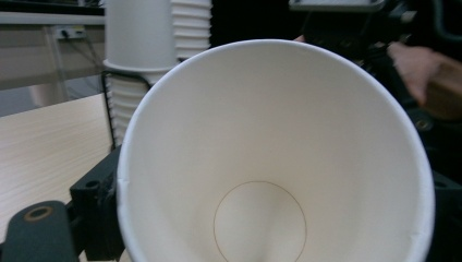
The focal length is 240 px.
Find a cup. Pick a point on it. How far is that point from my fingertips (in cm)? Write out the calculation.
Where the fingertips would meet: pixel (251, 146), depth ≈ 11.4 cm
Cup: pixel (262, 153), depth ≈ 12.0 cm
Forward = object depth - fingertip depth = 12.0 - 11.4 = 0.6 cm
Right of the fingertips ≈ 0.6 cm
Down from the fingertips ≈ 0.4 cm
Total distance = √(forward² + right² + down²) = √(0.6² + 0.6² + 0.4²) = 0.9 cm
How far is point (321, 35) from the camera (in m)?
0.180
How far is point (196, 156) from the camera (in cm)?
10.0
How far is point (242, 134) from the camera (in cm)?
10.9
